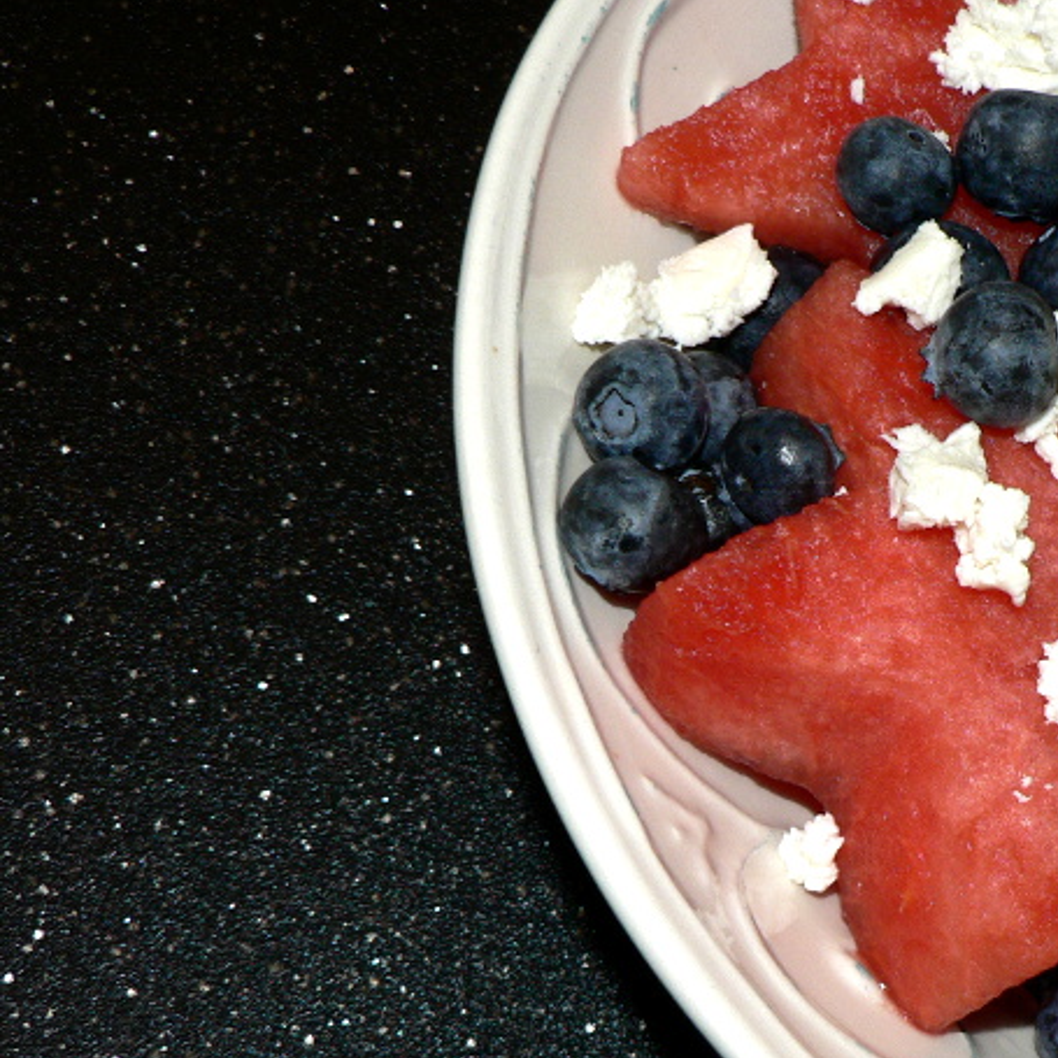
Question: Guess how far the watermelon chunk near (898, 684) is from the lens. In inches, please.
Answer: Approx. 8.5 inches.

